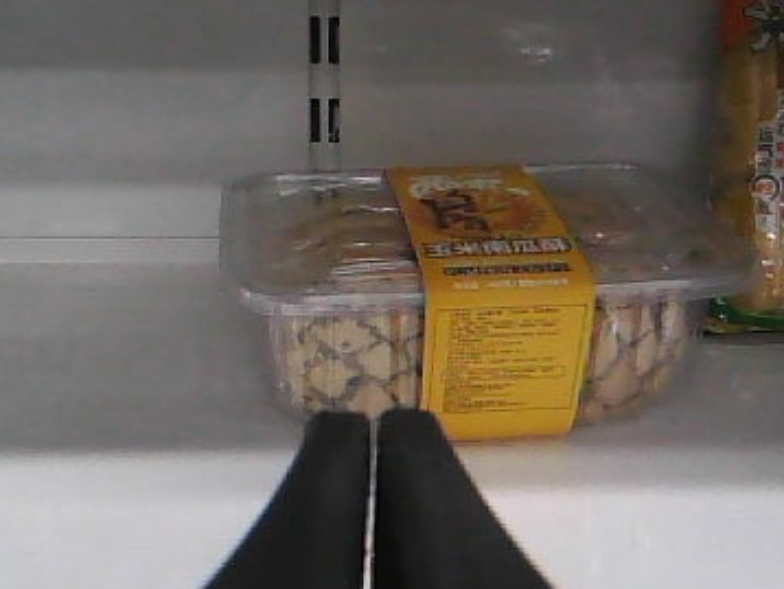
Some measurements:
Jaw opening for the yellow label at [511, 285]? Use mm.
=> roughly 72 mm
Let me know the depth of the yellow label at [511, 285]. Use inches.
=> roughly 17.9 in
